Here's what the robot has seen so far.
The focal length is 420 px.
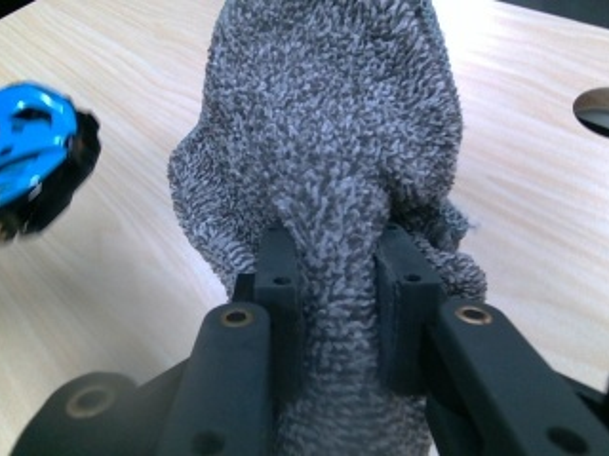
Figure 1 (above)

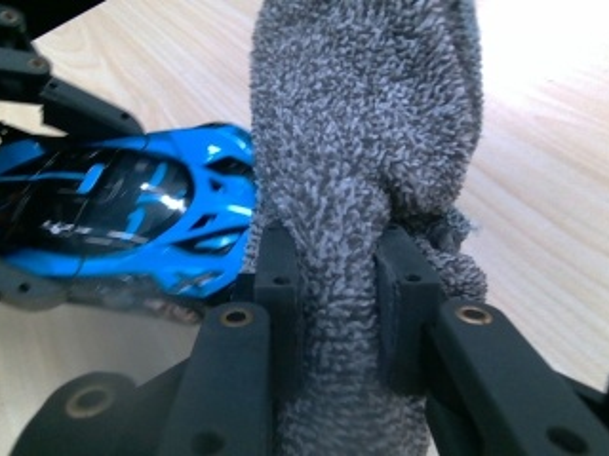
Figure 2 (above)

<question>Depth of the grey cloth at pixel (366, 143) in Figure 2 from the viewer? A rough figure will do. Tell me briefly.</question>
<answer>Estimated at 9 centimetres.</answer>
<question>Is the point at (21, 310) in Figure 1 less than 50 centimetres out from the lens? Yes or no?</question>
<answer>yes</answer>
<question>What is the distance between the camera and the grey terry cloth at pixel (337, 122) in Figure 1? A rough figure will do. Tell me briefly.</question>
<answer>The camera is 9 centimetres from the grey terry cloth at pixel (337, 122) in Figure 1.</answer>
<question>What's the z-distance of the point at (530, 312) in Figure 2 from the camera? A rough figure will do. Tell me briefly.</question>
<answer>Looks like 18 centimetres.</answer>
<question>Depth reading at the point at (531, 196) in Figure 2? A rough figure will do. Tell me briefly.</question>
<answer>21 centimetres.</answer>
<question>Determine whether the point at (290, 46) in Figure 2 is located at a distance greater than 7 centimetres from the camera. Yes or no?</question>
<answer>yes</answer>
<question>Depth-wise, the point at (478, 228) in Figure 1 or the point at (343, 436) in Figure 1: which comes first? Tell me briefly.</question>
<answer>The point at (343, 436) in Figure 1, I think.</answer>
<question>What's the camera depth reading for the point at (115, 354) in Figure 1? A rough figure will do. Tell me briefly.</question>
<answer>Its depth is about 21 centimetres.</answer>
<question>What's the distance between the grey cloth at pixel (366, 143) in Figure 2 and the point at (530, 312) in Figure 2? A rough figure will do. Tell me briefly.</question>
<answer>Roughly 13 centimetres in a straight line.</answer>
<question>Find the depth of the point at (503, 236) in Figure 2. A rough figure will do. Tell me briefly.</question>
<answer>20 centimetres from the camera.</answer>
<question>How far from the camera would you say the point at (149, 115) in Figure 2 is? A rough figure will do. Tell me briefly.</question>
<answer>30 centimetres from the camera.</answer>
